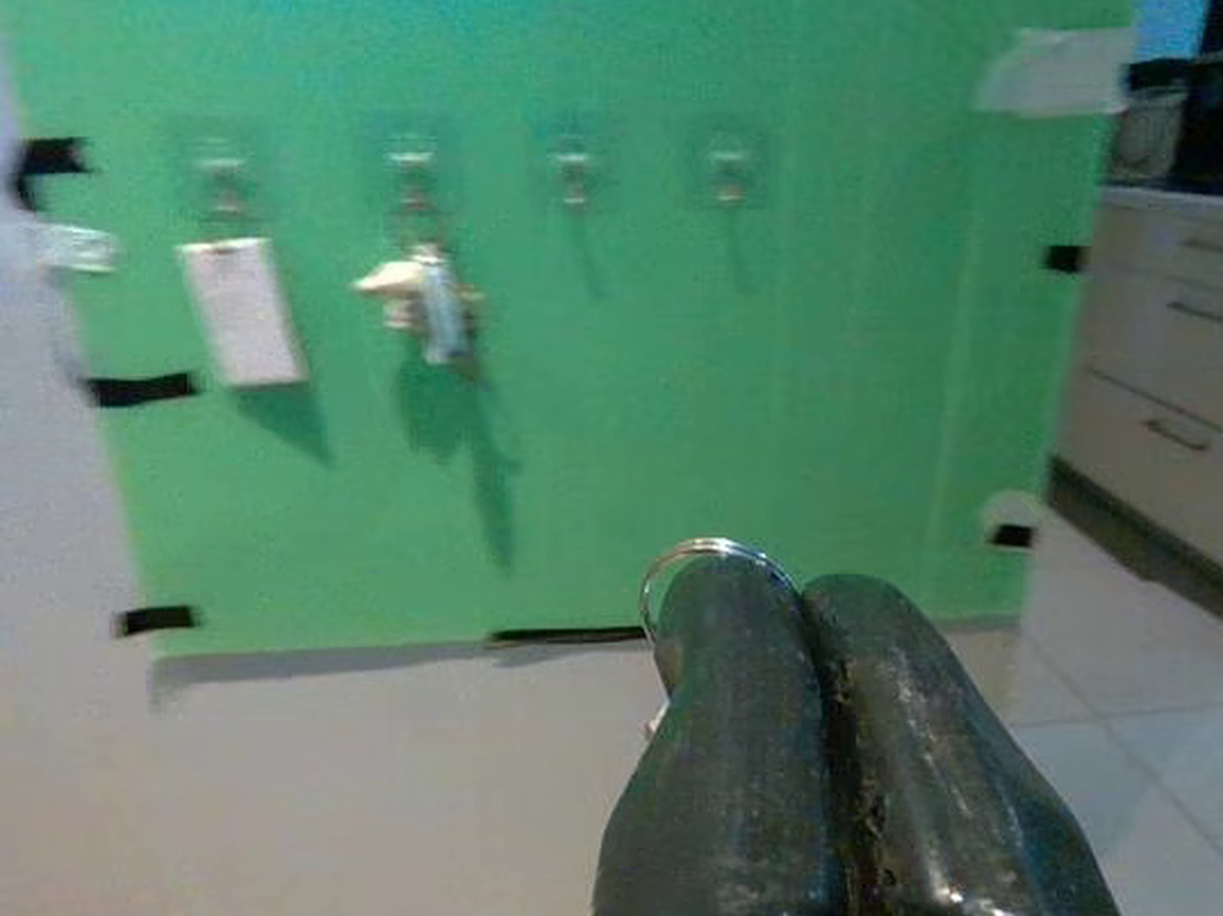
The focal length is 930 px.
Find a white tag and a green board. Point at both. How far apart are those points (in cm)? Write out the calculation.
White tag: pixel (231, 274), depth ~ 47.7 cm
Green board: pixel (811, 367), depth ~ 55.0 cm
Gap in the image plane ~ 30.7 cm
Depth gap = 55.0 - 47.7 = 7.3 cm
Straight-line distance = sqrt(gap in the image plane**2 + depth gap**2) = sqrt(30.7**2 + 7.3**2) = 31.6 cm
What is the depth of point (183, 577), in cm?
55.2
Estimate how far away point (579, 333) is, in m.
0.522
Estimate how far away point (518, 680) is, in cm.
61.6
